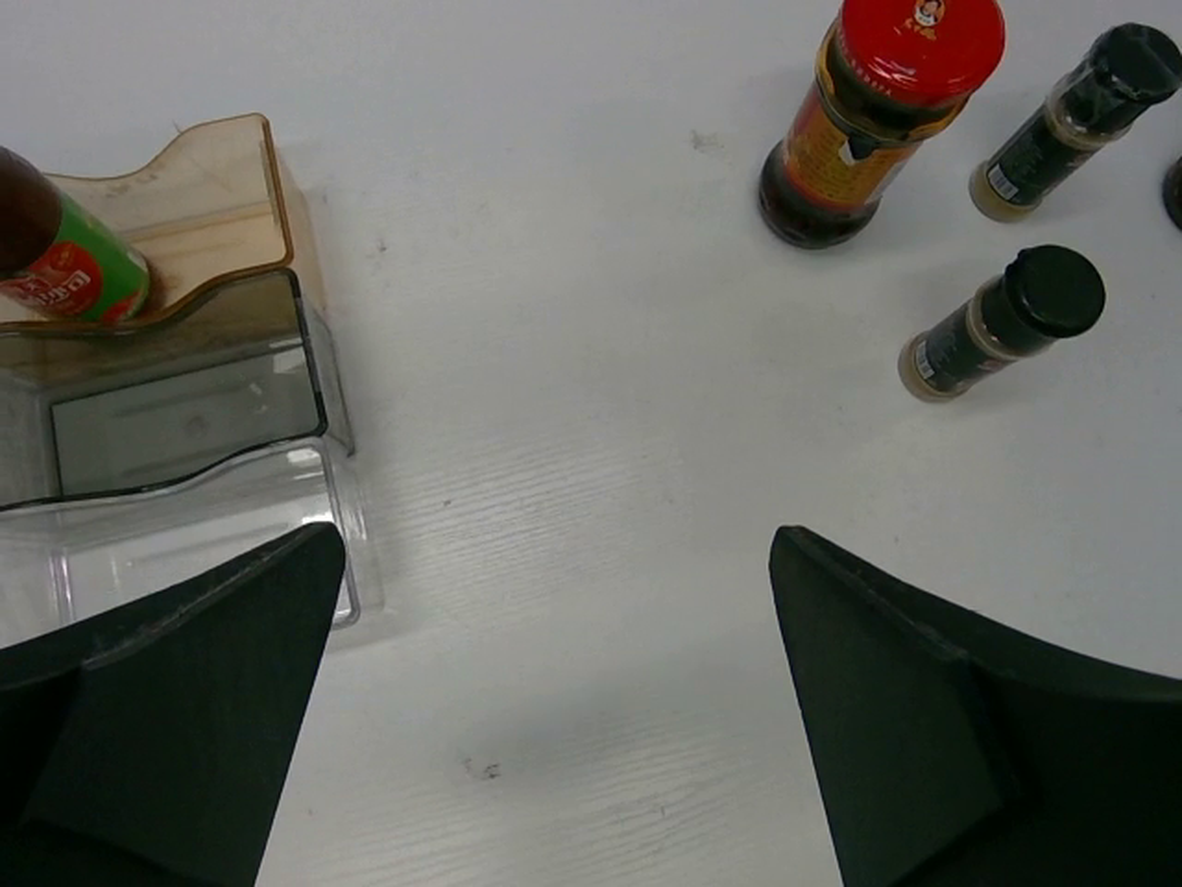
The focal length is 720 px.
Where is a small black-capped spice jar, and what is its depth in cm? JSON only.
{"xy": [1048, 296], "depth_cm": 28.9}
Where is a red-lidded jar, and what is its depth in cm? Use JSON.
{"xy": [900, 63], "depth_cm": 27.4}
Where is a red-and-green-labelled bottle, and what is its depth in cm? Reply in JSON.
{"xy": [67, 267], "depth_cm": 30.5}
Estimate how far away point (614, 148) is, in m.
0.409
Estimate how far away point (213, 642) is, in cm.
9.8
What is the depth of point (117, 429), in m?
0.362
